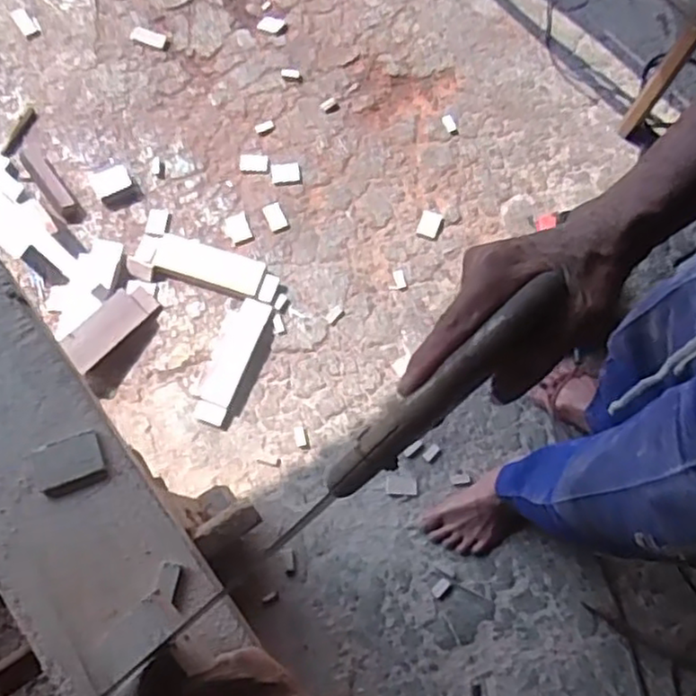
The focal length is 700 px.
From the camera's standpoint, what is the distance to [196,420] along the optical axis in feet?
4.220

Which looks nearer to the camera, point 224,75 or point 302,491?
point 302,491

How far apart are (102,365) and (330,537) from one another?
0.523 m

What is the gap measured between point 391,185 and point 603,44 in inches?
23.04

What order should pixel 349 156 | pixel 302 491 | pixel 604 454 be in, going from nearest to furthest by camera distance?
pixel 604 454 → pixel 302 491 → pixel 349 156

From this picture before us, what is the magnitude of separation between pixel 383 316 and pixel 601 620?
66.6cm

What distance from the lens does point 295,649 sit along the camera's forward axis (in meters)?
1.184

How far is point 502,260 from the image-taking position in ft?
1.238

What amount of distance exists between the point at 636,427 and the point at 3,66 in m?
1.438

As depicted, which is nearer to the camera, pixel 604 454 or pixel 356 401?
pixel 604 454

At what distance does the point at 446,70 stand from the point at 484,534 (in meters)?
0.965

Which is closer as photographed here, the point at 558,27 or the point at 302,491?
the point at 302,491

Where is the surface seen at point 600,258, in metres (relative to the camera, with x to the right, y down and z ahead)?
(0.138, -0.049, 0.381)

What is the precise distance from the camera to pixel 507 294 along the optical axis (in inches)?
14.74

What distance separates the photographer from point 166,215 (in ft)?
4.566

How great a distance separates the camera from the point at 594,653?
1186 mm

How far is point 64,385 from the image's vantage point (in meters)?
0.604

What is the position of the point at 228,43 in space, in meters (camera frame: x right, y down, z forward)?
(-0.259, -0.660, 1.516)

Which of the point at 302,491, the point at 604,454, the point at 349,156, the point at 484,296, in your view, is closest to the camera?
the point at 484,296

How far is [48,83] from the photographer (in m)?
1.467

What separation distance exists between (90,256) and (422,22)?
0.872m

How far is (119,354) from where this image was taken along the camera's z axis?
1308 mm

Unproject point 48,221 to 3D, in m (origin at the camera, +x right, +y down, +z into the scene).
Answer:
(-0.559, -0.237, 1.309)
